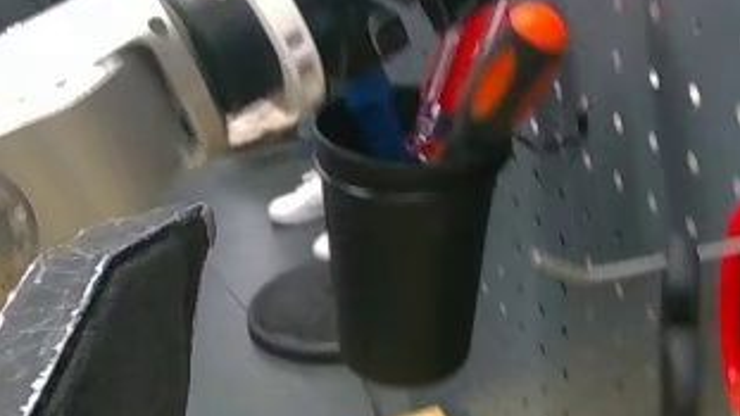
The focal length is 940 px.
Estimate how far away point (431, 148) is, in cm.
37.6
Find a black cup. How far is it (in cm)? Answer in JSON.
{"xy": [403, 219], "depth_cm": 37.3}
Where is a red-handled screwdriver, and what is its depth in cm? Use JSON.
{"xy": [519, 60], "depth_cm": 34.1}
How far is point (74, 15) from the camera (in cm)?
28.5
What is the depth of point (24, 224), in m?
0.257
